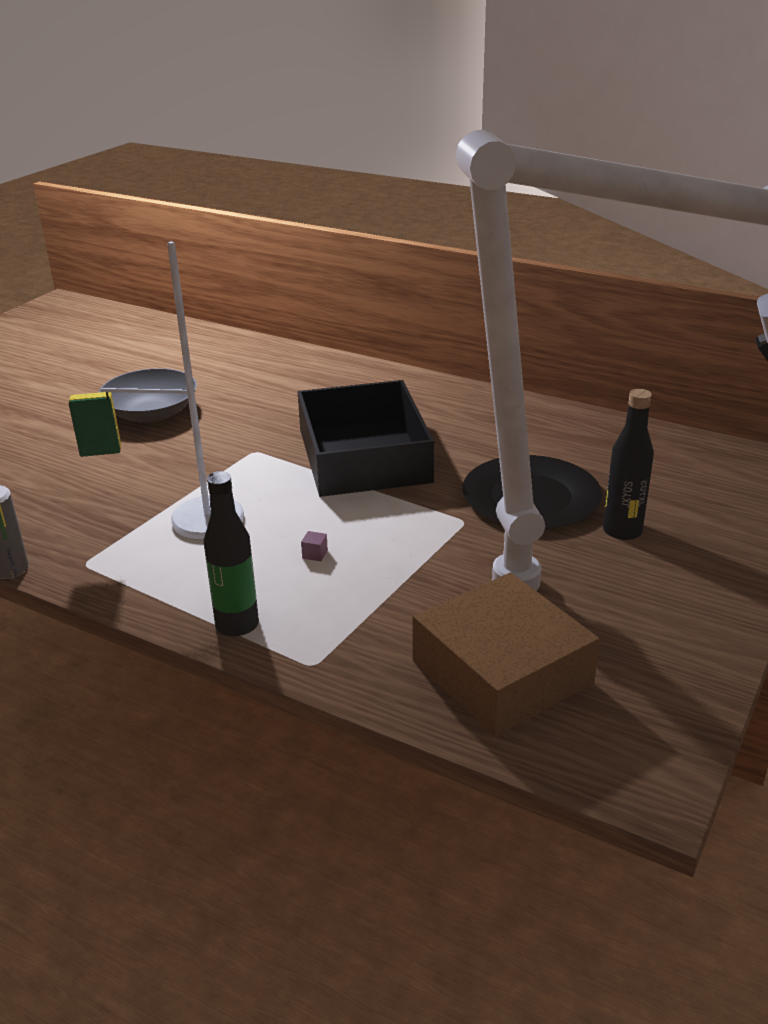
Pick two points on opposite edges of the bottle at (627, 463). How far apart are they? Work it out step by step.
Real span ~ 5.7 cm
Edge pixels: (611, 461), (651, 467)
Span in the image = sqrt((651 - 611)**2 + (467 - 461)**2) = 40 px
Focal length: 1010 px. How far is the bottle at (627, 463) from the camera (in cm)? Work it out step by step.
Distance = focal length * real span / span in the image = 1010 * 5.7 / 40 = 143.9 cm
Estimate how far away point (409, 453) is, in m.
1.646
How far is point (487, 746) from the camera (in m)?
1.187
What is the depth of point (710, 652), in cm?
131.8
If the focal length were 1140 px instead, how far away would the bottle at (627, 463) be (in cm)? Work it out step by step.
Distance = focal length * real span / span in the image = 1140 * 5.7 / 40 = 162.4 cm
